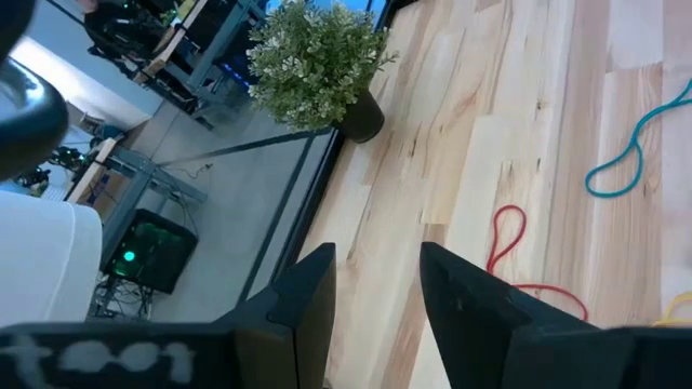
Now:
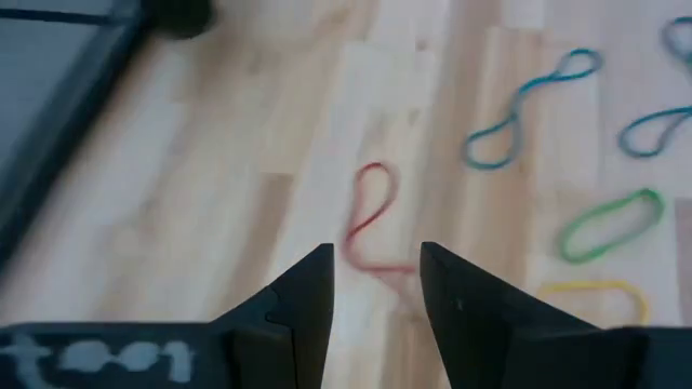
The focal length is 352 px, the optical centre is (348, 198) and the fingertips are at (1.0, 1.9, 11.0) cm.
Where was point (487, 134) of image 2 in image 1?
[607, 167]
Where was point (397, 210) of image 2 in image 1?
[529, 240]
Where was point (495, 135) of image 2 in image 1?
[616, 166]
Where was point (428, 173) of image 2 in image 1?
[554, 208]
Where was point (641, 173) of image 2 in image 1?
out of view
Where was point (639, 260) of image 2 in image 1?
out of view
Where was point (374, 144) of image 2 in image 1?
[505, 191]
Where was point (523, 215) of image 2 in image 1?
[652, 232]
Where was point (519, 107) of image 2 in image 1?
[640, 137]
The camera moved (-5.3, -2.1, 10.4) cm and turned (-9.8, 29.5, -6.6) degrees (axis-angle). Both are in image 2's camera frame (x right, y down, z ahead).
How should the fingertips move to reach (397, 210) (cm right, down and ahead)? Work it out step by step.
In image 1: (529, 240)
Lens distortion: small
With the camera's turn undone = (529, 240) rotated by (9.8, -29.5, 6.6) degrees = (331, 185)
Parallax in x = 331 - 397 = -66 px
Pixels from centre = 331 - 348 = -17 px
Depth = (focal length * move right - pixels from centre * move ahead) / parallax = (352 * (-5.3) - (-17) * 10.4) / (-66) = (-1865.6 - (-176.8)) / (-66) = -1688.8 / (-66) = 25.6 cm
Right of the camera = (x - centre x) * depth / focal length = (397 - 348) * 25.6 / 352 = 3.6 cm
Down from the camera = (y - centre y) * depth / focal length = (210 - 198) * 25.6 / 352 = 0.9 cm
Offset = (right, down, depth) - fingertips = (3.6, 0.9, 25.6) - (1.0, 1.9, 11.0) = (2.6, -1.0, 14.6) cm
Between the fingers? no
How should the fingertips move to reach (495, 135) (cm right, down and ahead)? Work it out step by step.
In image 1: (616, 166)
Lens distortion: small
With the camera's turn undone = (616, 166) rotated by (9.8, -29.5, 6.6) degrees = (403, 132)
Parallax in x = 403 - 495 = -92 px
Pixels from centre = 403 - 348 = 55 px
Depth = (focal length * move right - pixels from centre * move ahead) / parallax = (352 * (-5.3) - 55 * 10.4) / (-92) = (-1865.6 - 572) / (-92) = -2437.6 / (-92) = 26.5 cm
Right of the camera = (x - centre x) * depth / focal length = (495 - 348) * 26.5 / 352 = 11.1 cm
Down from the camera = (y - centre y) * depth / focal length = (135 - 198) * 26.5 / 352 = -4.7 cm
Offset = (right, down, depth) - fingertips = (11.1, -4.7, 26.5) - (1.0, 1.9, 11.0) = (10.1, -6.6, 15.5) cm
Between the fingers? no
